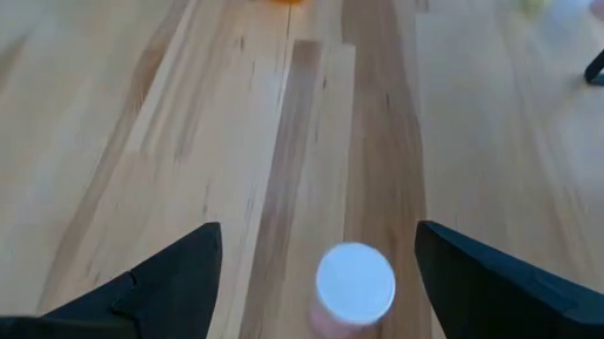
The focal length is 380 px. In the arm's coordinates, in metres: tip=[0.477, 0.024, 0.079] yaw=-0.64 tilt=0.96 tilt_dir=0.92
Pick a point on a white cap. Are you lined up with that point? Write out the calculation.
White cap: at (355, 282)
Going straight down, the gripper lands at: (316, 263)
Error right in the image ~ 0.012 m
Error up in the image ~ -0.006 m
Image right, in the arm's axes = (cos(yaw), sin(yaw)) = (cos(-0.64), sin(-0.64)) = (0.802, -0.597)
Image up, in the arm's axes = (-sin(yaw), cos(yaw)) = (0.597, 0.802)
Move = error right * image right + error up * image up = 0.012 * (0.802, -0.597) + (-0.006) * (0.597, 0.802) = (0.006, -0.012) m
Target = tip + move = (0.477, 0.024) + (0.006, -0.012) = (0.483, 0.012) m
Distance to move = sqrt(0.006**2 + (-0.012)**2) = 0.013 m
Lined up (within 0.02 m)? 0.013 < 0.02, so yes
